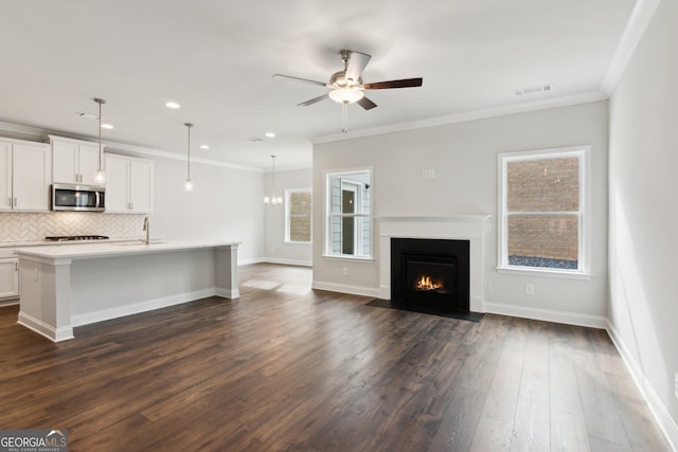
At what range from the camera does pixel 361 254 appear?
602 centimetres

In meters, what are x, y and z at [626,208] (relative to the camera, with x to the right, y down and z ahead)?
(2.67, -0.17, 3.17)

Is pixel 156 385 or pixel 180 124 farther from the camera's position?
pixel 180 124

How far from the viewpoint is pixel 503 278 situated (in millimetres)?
4629

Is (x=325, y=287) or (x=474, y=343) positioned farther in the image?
(x=325, y=287)

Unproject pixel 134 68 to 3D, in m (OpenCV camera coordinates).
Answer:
(-2.04, -1.57, 3.40)

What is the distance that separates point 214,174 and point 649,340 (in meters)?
8.62

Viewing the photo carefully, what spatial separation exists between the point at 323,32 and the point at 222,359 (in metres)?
2.96

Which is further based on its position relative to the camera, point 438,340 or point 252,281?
point 252,281

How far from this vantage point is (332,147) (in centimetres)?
611

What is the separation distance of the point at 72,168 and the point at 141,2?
466cm

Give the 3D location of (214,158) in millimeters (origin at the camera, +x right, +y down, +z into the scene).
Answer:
(-3049, -1661, 8375)

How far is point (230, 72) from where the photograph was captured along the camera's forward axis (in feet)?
11.5

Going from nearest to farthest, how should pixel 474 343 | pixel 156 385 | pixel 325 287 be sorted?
pixel 156 385
pixel 474 343
pixel 325 287

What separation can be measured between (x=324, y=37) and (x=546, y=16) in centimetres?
168

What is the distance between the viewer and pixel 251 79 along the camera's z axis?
3693 millimetres

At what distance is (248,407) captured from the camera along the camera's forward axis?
7.66 feet

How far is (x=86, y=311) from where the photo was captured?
4.13m

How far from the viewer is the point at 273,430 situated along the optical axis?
81.8 inches

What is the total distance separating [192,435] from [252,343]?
4.99 ft

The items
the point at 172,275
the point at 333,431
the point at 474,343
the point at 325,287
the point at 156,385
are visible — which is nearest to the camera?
the point at 333,431

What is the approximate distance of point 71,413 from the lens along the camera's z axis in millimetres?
2236

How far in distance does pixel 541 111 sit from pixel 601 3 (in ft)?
6.84
